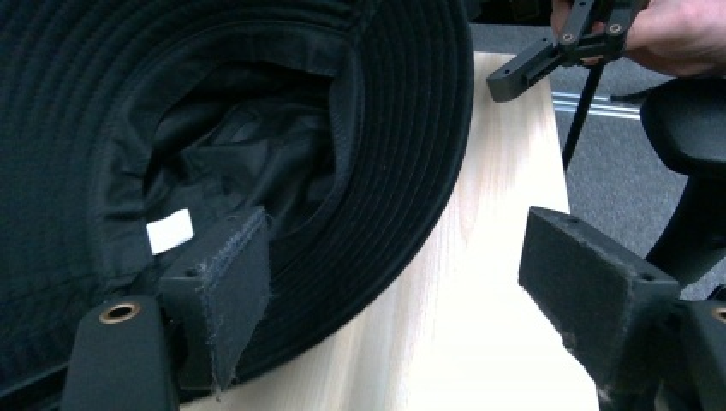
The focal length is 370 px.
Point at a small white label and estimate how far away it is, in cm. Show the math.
Pixel: (170, 232)
Edges: (149, 240), (191, 222)
Size in pixels = sqrt((191 - 149)^2 + (240 - 222)^2) = 46 px
True size: about 3.0 cm
Depth = focal length * true size / size in pixels = 370 * 3.0 / 46 = 24.1 cm
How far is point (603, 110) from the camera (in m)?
1.206
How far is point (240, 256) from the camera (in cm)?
8.0
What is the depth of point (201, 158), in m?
0.261
